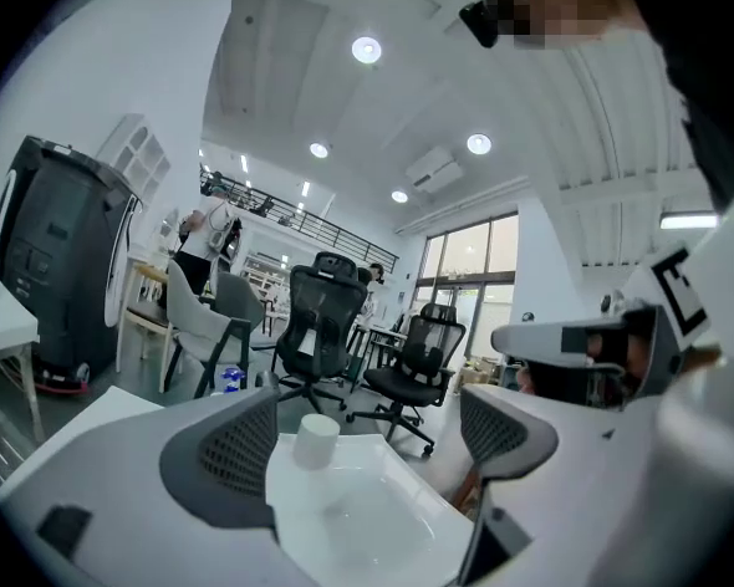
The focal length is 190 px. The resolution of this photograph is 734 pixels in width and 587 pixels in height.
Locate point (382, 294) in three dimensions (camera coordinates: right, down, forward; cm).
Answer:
(54.4, 2.3, 655.0)

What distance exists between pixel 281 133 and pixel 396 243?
524.3 centimetres

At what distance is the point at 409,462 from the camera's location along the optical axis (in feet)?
3.095

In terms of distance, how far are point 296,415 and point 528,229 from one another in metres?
4.750

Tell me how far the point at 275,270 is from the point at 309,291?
514.2 cm

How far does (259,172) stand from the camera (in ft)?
17.328

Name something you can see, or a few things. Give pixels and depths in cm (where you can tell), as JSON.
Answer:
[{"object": "basin", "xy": [381, 535]}, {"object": "cup", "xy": [316, 440], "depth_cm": 30.4}]

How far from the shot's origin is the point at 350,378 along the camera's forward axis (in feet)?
7.105

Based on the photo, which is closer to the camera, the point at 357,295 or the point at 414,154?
the point at 357,295

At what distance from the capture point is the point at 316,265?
1150 mm

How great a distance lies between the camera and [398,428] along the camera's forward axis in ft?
4.429

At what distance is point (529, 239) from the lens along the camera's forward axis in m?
2.978

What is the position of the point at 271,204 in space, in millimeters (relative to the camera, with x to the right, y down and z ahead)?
(-3045, -2843, 5340)

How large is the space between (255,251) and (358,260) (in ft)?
10.986

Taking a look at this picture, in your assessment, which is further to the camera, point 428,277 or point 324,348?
point 428,277

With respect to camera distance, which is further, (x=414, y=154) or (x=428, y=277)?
(x=428, y=277)

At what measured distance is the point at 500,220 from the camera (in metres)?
3.963

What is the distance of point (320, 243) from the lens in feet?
17.843
